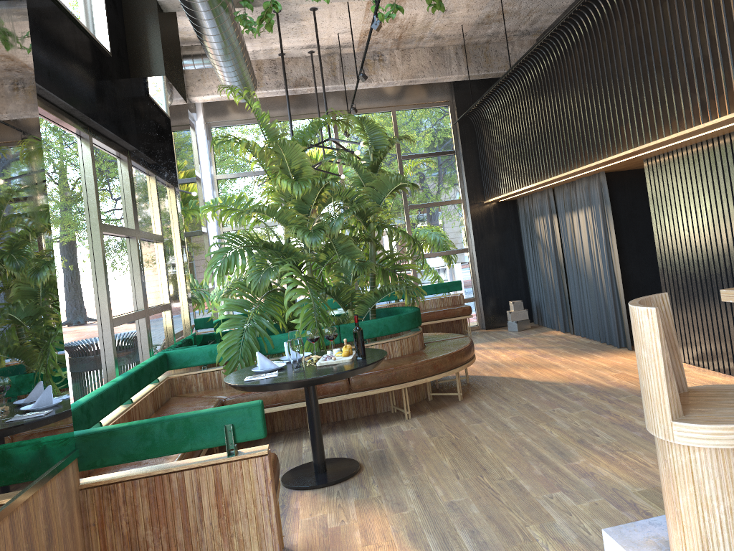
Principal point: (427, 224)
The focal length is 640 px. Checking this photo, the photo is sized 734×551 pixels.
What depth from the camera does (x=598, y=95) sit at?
6105 millimetres

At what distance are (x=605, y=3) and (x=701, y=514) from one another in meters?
4.66

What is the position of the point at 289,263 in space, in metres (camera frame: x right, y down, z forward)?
(-1.26, 0.36, 5.81)

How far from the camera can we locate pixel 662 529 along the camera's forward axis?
2.65 m

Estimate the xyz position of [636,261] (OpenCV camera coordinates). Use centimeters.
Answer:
(243, 43, 743)

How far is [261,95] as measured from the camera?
30.8 feet

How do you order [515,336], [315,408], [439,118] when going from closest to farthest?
[315,408] < [515,336] < [439,118]

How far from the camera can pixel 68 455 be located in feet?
8.63

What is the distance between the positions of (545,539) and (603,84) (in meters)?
4.27

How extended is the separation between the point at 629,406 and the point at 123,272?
13.8 ft

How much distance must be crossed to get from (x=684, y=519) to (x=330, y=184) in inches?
171

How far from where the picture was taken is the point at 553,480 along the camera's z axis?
3.69m

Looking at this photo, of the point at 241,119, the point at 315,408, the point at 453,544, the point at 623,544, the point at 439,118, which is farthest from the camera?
the point at 439,118

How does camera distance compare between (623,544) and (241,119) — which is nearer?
(623,544)

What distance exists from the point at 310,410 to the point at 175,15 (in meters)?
4.60

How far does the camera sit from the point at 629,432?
4.34 metres

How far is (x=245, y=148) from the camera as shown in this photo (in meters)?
6.51

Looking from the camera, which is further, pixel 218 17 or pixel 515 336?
pixel 515 336

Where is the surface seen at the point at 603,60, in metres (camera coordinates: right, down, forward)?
(1.64, -1.52, 5.92)

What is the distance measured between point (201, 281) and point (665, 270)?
15.0ft

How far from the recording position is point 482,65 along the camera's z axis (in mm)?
9805

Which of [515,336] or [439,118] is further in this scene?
[439,118]

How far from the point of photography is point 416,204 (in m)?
10.4
